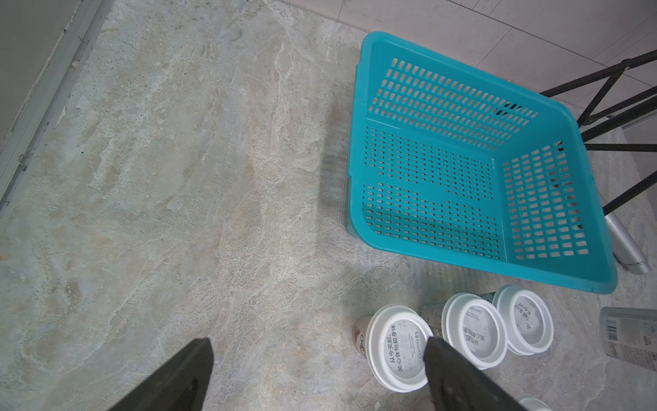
camera proximity the teal basket vs the white-lidded yogurt cup located at 391,336 = the white-lidded yogurt cup
the white-lidded yogurt cup located at 391,336 est. width = 69 mm
distance the teal basket located at 473,190 to the white-lidded yogurt cup located at 391,336 = 293 mm
